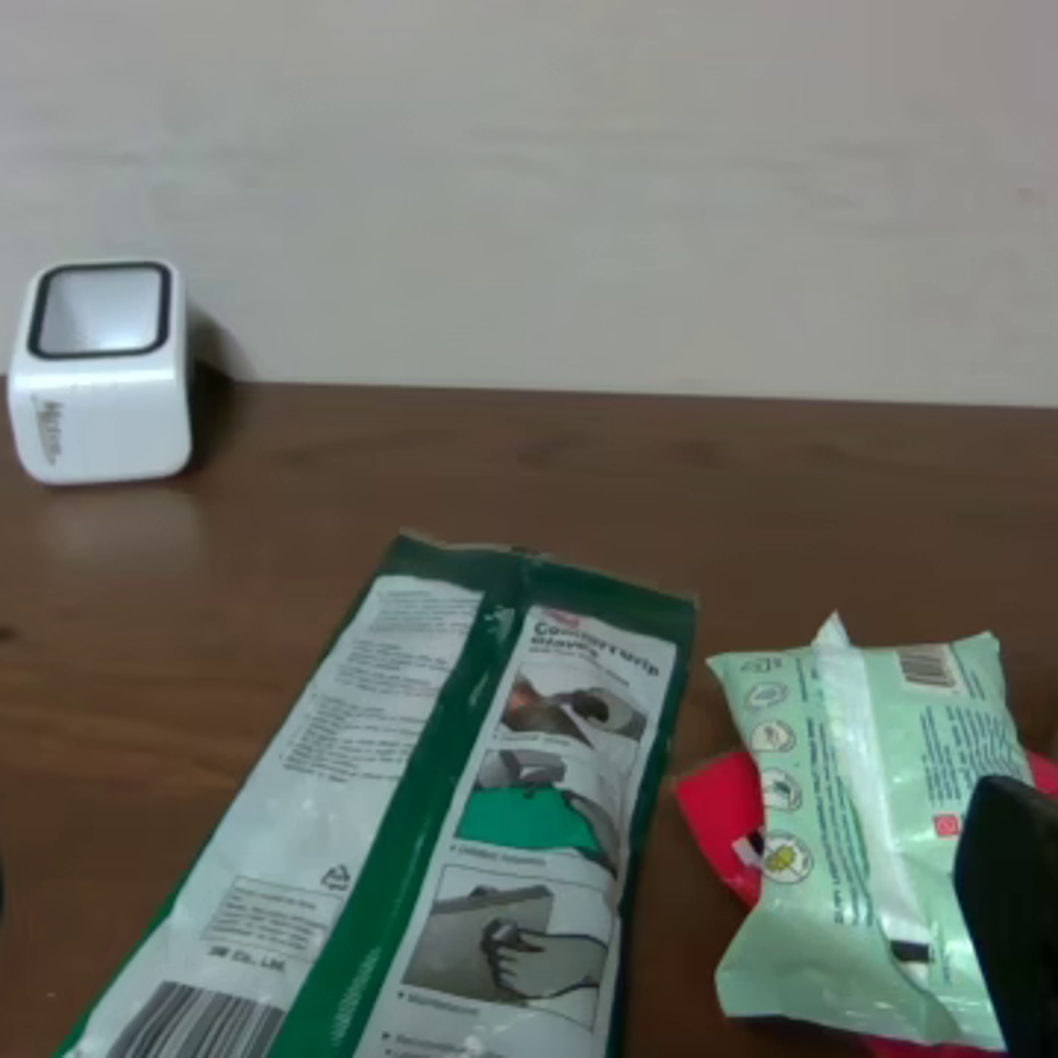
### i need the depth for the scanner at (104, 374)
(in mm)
465 mm

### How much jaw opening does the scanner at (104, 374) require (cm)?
8.6 cm

